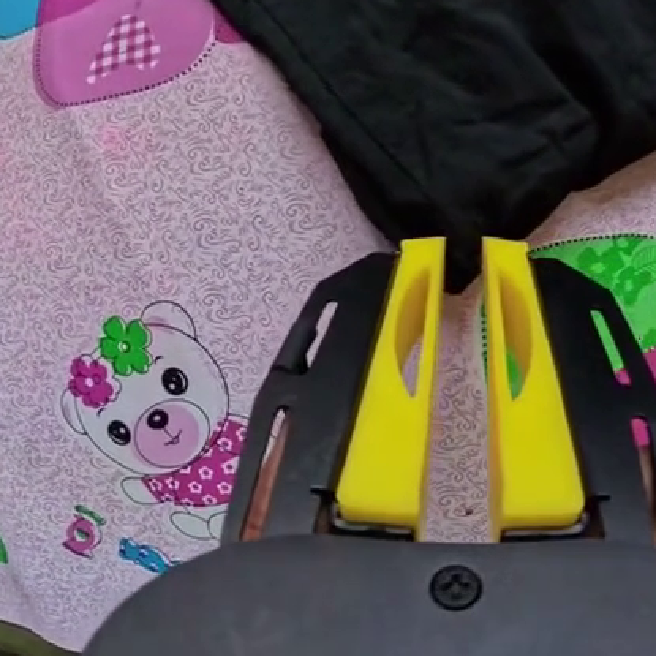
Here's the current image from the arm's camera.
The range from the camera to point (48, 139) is 28.8 cm.
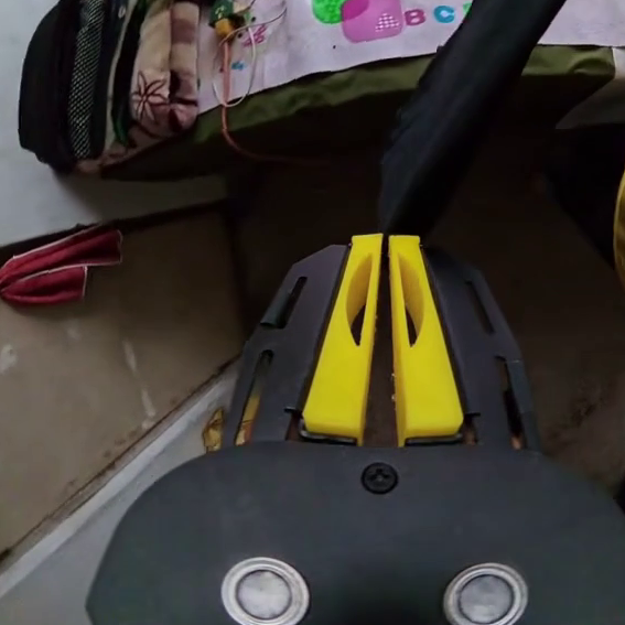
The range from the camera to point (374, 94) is 59.8 cm.
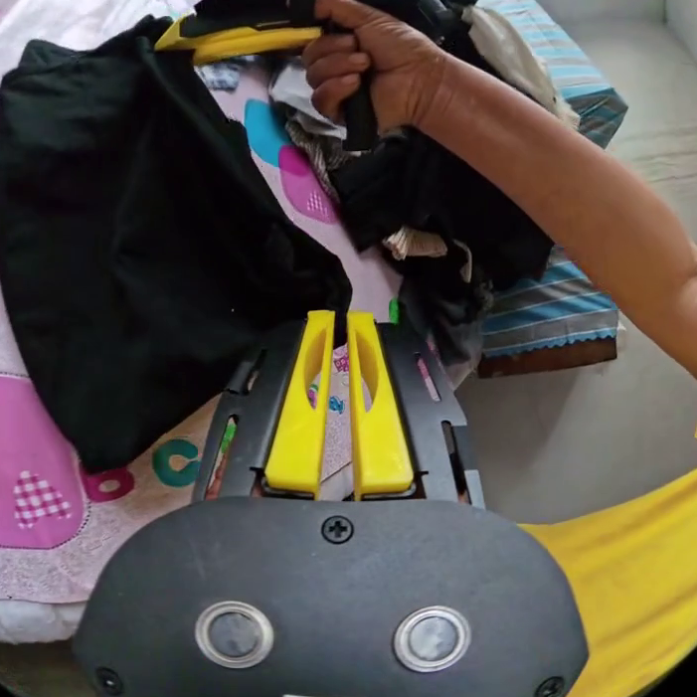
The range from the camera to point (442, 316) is 84.9 cm.
